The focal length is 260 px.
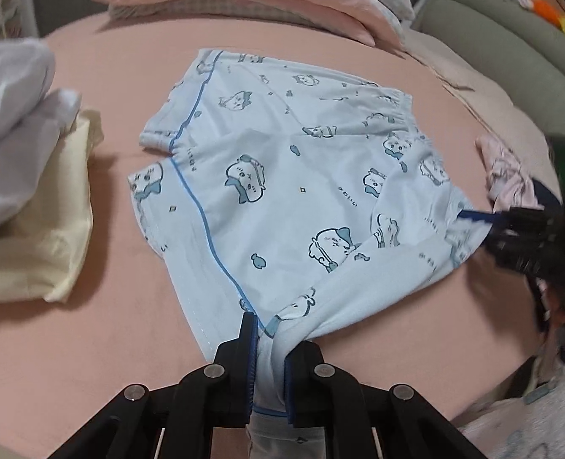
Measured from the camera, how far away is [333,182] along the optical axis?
0.662 feet

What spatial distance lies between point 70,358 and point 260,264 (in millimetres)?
135

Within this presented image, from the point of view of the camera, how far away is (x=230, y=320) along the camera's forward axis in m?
0.132

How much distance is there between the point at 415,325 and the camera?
0.522ft

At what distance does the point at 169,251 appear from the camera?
14.9 cm

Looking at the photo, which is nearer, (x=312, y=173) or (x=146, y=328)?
(x=146, y=328)

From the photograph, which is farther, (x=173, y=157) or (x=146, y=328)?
(x=173, y=157)

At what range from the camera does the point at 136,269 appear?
0.143 meters

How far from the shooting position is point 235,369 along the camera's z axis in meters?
0.076

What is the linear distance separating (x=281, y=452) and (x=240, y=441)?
0.023 metres

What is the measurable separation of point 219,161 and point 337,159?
3.99 inches

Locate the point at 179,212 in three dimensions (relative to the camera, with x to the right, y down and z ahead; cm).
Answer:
(-6.7, -1.2, 16.0)

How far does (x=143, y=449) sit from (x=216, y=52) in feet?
1.450

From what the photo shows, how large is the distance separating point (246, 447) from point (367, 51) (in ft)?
2.387

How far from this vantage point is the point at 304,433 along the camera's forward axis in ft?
0.336

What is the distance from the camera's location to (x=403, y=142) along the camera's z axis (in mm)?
265

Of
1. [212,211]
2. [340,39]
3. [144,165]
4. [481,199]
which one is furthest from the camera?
[340,39]

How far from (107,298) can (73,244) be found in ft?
0.131

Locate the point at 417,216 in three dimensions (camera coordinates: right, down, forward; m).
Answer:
(0.122, -0.014, 0.212)

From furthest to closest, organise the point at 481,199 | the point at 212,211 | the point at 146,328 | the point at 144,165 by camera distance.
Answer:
the point at 481,199 > the point at 144,165 > the point at 212,211 > the point at 146,328

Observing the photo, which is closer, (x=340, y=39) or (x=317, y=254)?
(x=317, y=254)

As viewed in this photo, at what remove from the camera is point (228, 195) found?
0.545 ft

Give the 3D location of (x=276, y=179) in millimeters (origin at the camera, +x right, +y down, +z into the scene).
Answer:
(-4, -36, 186)
